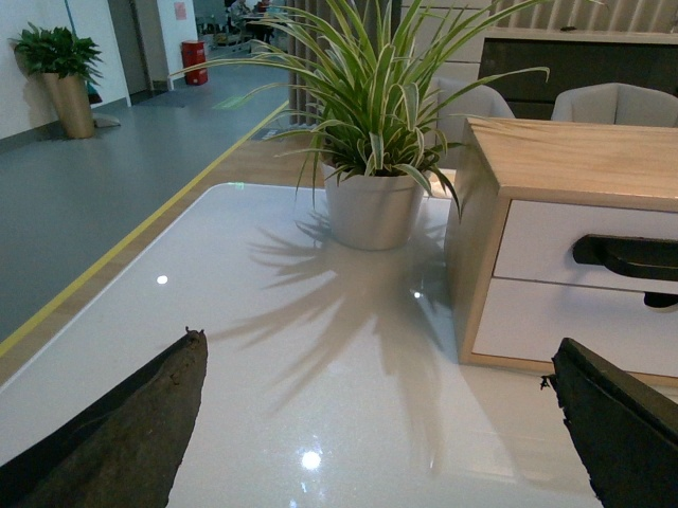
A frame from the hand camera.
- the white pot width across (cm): 14.6
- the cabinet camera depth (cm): 41.9
